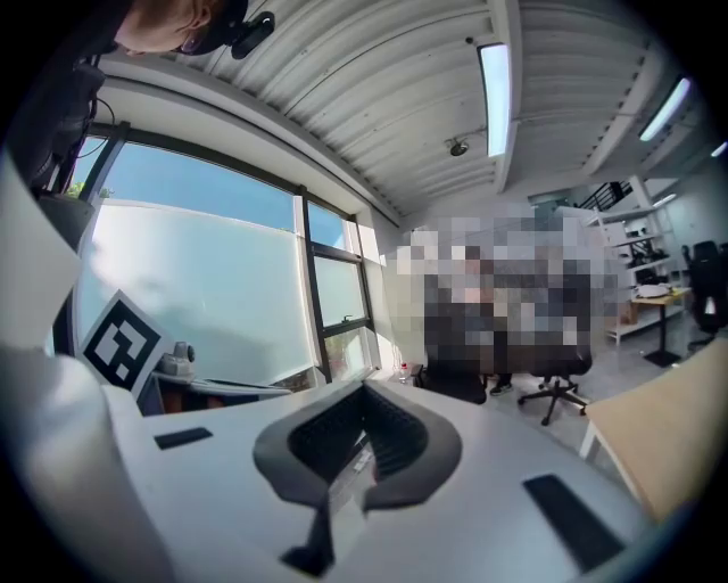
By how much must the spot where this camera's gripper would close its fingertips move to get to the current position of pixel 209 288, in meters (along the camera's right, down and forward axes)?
(-0.976, -0.091, 0.764)

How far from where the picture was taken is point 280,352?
47.99 inches

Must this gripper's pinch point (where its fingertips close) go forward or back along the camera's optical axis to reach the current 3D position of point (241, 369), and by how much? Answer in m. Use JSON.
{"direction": "forward", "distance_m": 0.845}

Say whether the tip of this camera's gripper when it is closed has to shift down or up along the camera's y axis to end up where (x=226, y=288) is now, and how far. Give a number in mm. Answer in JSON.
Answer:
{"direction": "up", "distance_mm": 93}

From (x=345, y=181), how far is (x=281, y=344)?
1801mm

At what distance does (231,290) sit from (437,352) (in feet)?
5.864

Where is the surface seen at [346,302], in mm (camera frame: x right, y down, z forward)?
(-216, 89, 1959)

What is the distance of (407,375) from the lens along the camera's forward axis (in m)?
1.811

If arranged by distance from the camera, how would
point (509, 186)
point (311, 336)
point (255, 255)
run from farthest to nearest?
point (509, 186) → point (311, 336) → point (255, 255)

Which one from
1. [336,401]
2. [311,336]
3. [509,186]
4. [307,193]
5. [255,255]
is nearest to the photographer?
[336,401]

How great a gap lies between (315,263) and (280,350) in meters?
0.869

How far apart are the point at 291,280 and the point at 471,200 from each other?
9.844 ft

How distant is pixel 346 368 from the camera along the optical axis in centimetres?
187.6

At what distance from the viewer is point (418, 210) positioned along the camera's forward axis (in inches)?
116.10

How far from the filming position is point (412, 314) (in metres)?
1.923

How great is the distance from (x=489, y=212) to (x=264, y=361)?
186.78 inches

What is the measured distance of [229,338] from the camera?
92.8cm

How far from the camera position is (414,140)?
1436mm

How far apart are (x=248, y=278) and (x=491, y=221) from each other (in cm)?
446.2

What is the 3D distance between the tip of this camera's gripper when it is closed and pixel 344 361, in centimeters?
190.1

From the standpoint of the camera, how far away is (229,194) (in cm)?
100.9

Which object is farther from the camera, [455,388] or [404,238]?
[404,238]

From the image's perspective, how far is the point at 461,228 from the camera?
349.1 cm

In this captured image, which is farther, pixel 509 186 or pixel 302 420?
pixel 509 186

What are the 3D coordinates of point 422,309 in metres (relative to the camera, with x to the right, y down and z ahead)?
(0.639, 0.162, 1.857)

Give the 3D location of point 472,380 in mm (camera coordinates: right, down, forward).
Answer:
(894, 718, 1208)
